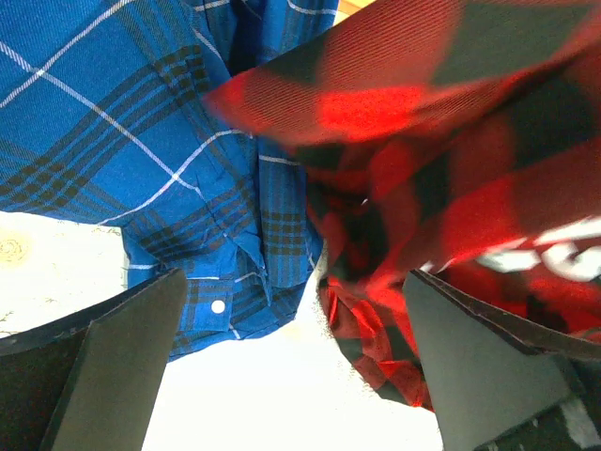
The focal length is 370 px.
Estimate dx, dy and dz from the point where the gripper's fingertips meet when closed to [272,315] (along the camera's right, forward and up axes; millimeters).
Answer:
(-26, 213, -65)

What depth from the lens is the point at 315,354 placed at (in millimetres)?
396

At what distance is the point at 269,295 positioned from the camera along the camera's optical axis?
35.9cm

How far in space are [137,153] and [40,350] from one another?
0.648ft

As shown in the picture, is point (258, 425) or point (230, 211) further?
point (258, 425)

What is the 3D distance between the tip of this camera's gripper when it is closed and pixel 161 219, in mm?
192

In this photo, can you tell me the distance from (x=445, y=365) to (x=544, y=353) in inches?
1.85

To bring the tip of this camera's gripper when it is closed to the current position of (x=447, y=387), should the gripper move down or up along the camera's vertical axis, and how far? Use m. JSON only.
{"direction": "down", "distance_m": 0.028}

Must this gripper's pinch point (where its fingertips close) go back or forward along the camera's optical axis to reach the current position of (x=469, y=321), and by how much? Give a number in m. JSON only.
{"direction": "back", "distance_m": 0.055}

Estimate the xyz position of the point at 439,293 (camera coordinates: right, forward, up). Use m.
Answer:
(0.043, 0.114, -0.020)

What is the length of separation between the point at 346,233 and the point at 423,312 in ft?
0.674

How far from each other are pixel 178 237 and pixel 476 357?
0.265m

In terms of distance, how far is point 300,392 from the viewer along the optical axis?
37.6 centimetres

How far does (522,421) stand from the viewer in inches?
2.82

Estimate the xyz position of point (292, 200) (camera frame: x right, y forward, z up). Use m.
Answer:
(-0.008, 0.309, 0.026)

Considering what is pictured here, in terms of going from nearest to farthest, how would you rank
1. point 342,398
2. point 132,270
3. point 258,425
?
1. point 132,270
2. point 258,425
3. point 342,398

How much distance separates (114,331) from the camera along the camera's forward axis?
0.303 ft

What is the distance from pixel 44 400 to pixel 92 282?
10.48 inches

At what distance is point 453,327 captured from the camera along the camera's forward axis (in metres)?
0.104

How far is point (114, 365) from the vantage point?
93 millimetres

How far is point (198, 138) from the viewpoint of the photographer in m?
0.264

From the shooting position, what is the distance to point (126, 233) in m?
0.304

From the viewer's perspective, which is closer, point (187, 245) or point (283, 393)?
point (187, 245)

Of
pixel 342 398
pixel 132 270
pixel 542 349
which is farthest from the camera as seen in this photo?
pixel 342 398

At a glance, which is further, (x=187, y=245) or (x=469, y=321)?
(x=187, y=245)

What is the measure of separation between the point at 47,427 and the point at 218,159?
235 millimetres

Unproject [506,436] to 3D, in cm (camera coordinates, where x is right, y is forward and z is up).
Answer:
(4.4, 7.8, -4.5)
